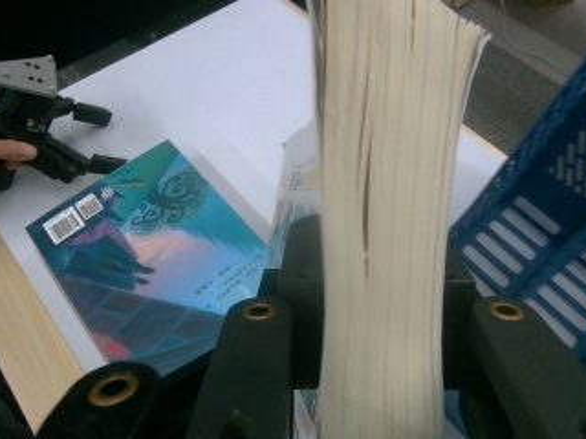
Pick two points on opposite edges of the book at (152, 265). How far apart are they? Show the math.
Actual span ≈ 16.8 cm
Edge pixels: (78, 313), (237, 212)
Apparent span = √((237 − 78)² + (313 − 212)²) = 188 px
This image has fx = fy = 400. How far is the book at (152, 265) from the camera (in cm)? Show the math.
Distance from the camera = focal length × actual span ÷ apparent span = 400 × 16.8 ÷ 188 = 35.7 cm
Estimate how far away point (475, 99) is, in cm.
154.3
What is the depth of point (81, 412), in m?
0.053
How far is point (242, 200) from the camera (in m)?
0.461
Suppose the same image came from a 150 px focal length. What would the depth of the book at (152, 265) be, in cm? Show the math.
Distance from the camera = focal length × actual span ÷ apparent span = 150 × 16.8 ÷ 188 = 13.4 cm
